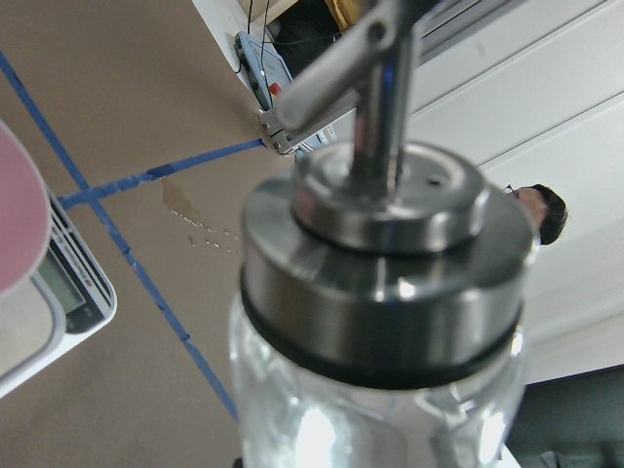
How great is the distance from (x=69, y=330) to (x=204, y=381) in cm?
12.5

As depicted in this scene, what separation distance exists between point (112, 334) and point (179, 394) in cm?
6.5

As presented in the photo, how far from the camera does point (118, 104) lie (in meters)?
0.410

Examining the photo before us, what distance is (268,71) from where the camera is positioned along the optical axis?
3.566 feet

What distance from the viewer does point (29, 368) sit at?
0.675ft

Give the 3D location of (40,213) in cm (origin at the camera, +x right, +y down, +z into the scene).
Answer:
(-8.7, -0.6, 14.4)

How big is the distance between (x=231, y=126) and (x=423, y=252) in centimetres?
46.2

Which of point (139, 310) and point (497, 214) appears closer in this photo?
point (497, 214)

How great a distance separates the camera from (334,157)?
214 mm

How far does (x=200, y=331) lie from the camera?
1.201 ft

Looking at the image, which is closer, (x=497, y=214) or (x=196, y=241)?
(x=497, y=214)

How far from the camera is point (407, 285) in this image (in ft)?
0.558

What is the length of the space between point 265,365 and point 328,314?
0.154 ft

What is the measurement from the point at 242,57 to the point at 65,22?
0.670m

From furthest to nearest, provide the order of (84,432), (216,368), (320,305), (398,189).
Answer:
(216,368) > (84,432) > (398,189) > (320,305)

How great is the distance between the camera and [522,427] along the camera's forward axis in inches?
34.39

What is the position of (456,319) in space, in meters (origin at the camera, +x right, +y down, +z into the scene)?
(0.057, 0.034, 0.178)

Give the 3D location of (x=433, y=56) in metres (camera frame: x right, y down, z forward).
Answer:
(0.156, -0.230, 0.586)

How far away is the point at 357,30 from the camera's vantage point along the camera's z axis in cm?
15.8

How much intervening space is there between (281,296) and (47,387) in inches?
6.14

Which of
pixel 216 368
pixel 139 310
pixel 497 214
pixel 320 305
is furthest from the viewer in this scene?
pixel 216 368

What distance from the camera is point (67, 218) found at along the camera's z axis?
27.9 centimetres
